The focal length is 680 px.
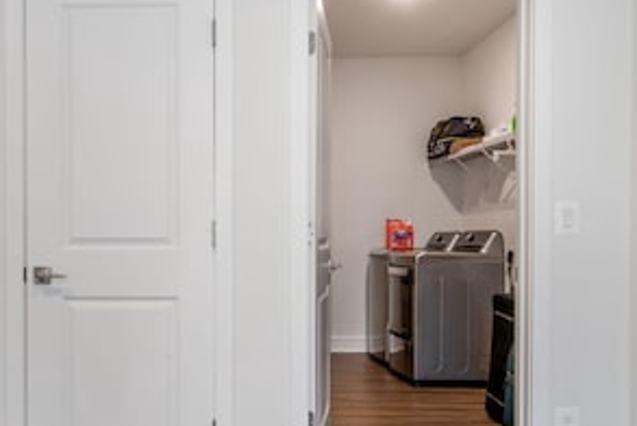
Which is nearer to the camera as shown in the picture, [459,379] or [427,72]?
[459,379]

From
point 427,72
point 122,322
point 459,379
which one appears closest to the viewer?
point 122,322

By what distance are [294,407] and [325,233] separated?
3.10ft

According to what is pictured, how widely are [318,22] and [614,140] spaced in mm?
1132

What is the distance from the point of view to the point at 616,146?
8.61ft

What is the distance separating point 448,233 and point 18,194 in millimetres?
4031

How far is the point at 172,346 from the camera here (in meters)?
2.37

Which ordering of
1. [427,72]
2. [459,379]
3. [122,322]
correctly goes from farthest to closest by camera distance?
[427,72] > [459,379] > [122,322]

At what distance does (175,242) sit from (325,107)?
108cm

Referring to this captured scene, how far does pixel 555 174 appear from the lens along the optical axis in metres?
2.59

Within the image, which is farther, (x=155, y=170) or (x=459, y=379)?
(x=459, y=379)

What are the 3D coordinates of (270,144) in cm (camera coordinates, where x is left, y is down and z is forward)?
(18, -24, 246)

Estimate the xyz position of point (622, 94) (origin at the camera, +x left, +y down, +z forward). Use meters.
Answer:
(-1.02, -0.40, 2.64)

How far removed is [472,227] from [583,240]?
341cm

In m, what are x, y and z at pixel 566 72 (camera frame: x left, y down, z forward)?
(-0.83, -0.48, 2.62)

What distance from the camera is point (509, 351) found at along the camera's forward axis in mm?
3900

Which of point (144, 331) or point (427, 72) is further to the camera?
point (427, 72)

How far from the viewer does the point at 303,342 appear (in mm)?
2430

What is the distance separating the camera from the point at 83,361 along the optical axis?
7.59 ft

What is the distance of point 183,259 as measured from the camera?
2.39 metres

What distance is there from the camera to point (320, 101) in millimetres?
2875

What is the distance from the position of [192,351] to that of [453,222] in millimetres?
4188

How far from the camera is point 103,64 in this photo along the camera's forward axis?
2384 millimetres
